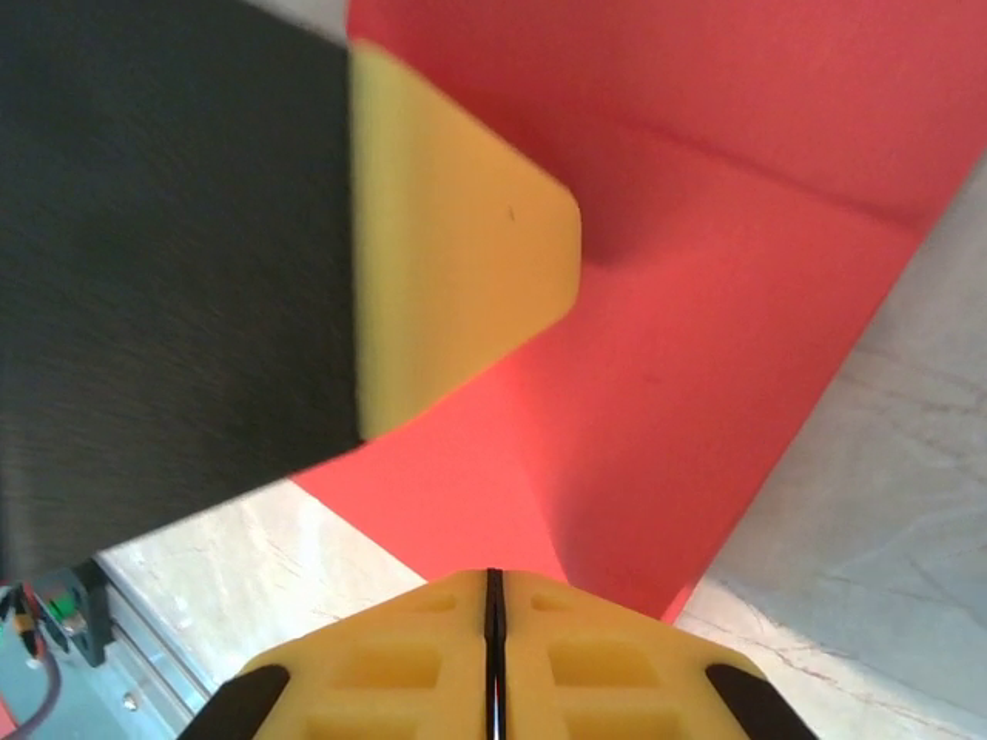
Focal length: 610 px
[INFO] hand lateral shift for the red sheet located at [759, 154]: 3.3 centimetres to the right
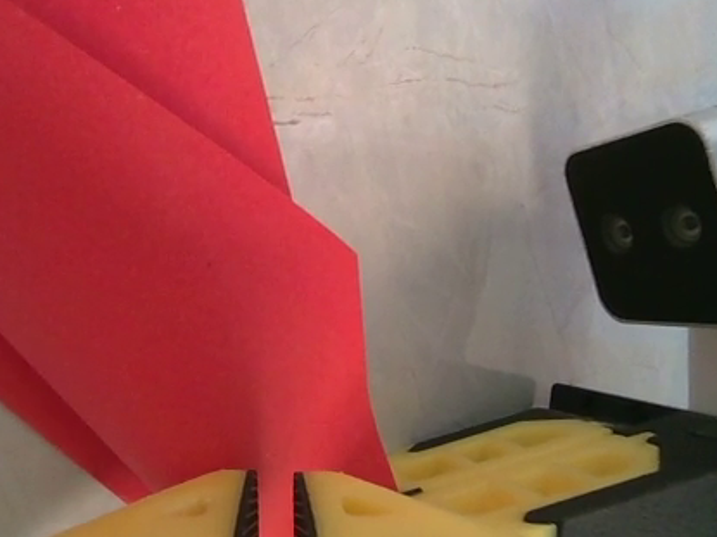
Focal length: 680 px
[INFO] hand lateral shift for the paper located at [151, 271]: 1.7 centimetres to the left
